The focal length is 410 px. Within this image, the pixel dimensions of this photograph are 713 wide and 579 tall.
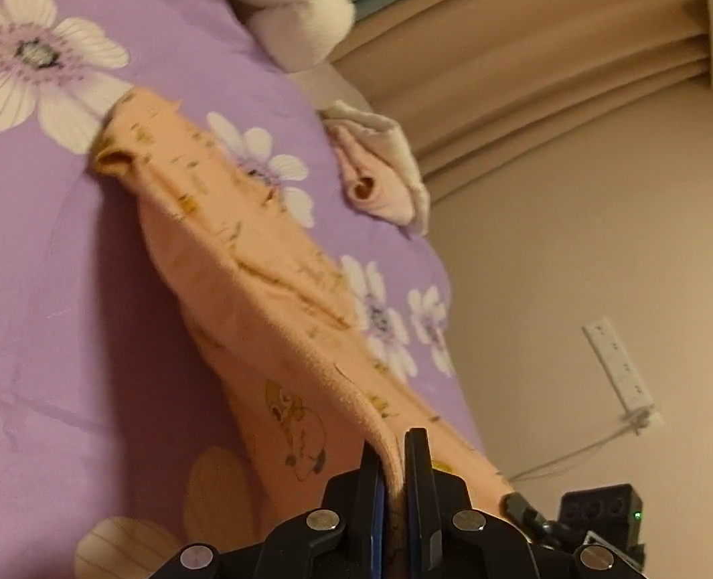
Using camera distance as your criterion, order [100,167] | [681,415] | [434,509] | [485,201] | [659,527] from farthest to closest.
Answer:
1. [485,201]
2. [681,415]
3. [659,527]
4. [100,167]
5. [434,509]

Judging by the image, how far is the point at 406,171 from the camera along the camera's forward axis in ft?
2.603

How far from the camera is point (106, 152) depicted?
9.52 inches

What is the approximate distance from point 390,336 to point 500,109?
1354 mm

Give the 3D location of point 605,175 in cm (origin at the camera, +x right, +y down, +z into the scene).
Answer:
(102.0, -50.8, 145.8)

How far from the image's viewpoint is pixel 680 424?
0.910 m

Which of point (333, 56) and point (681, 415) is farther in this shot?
point (333, 56)

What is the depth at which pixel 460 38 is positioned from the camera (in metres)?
1.306

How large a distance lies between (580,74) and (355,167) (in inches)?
55.24

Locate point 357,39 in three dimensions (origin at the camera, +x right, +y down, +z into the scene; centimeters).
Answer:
(-2.1, -87.8, 125.9)

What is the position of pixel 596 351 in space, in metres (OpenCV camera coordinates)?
(0.782, 0.188, 1.174)

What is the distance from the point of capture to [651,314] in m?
1.117

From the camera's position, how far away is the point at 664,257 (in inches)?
46.10

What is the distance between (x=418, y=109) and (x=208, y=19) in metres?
1.189

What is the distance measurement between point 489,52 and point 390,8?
0.437 meters

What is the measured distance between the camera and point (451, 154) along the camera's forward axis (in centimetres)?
170.9

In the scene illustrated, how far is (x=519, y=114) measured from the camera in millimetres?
1589

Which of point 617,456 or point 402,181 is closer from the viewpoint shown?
point 402,181

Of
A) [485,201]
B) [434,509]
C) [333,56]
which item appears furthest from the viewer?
[485,201]

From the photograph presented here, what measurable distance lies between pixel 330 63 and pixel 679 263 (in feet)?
4.664

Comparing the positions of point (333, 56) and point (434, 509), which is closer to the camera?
point (434, 509)

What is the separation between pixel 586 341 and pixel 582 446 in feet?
1.164

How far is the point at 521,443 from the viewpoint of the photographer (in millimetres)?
1169
